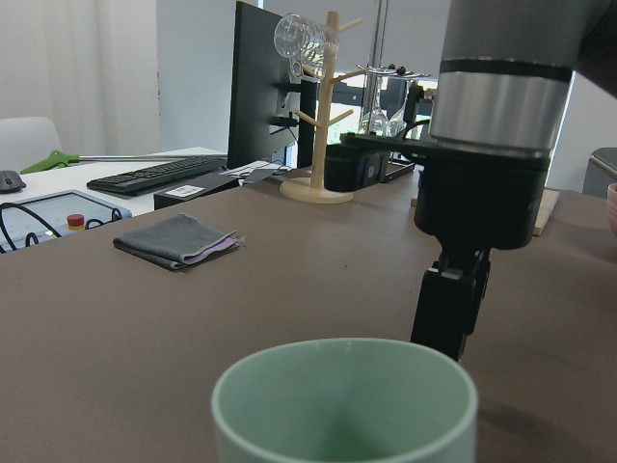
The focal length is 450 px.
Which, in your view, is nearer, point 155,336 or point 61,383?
point 61,383

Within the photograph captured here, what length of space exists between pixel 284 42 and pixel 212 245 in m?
0.38

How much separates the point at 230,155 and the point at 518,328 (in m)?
0.62

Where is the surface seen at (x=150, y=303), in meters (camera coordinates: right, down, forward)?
(-0.166, 0.073, 0.471)

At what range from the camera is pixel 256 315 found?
0.47 m

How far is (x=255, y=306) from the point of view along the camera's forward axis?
0.48 meters

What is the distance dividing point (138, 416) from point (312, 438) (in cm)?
20.3

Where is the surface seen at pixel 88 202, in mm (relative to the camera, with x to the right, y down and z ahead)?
(-463, -67, 941)

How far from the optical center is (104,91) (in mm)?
2340

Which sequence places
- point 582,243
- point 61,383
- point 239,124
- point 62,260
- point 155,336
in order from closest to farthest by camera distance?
1. point 61,383
2. point 155,336
3. point 62,260
4. point 582,243
5. point 239,124

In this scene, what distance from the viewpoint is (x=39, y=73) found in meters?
2.30

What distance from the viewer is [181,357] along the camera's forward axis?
0.39 meters

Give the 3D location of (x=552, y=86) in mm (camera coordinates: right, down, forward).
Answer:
(122, -74, 224)

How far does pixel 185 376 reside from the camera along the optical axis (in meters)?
0.37

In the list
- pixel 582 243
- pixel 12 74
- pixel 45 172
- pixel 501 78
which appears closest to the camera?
pixel 501 78

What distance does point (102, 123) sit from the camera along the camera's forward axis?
7.972 ft

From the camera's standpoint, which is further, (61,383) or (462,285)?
(61,383)

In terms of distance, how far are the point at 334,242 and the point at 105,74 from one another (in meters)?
2.12

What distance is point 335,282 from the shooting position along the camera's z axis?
0.55m

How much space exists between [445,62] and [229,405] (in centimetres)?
20.6

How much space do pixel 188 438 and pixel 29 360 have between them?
16.5 cm

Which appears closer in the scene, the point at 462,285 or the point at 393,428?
the point at 393,428

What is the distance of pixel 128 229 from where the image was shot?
648mm
